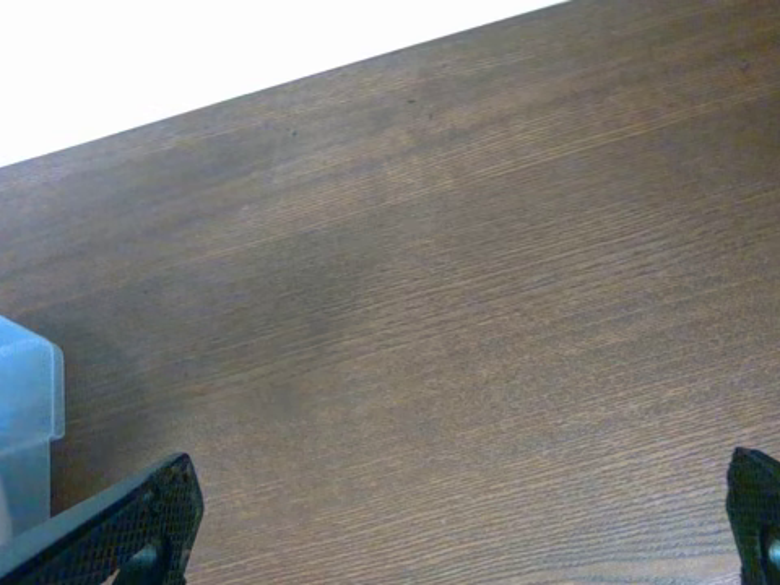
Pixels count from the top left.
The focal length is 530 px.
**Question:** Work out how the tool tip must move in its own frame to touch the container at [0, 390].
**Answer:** left: 307 mm, down: 138 mm, forward: 220 mm

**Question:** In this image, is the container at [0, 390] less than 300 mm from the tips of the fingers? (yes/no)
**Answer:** no

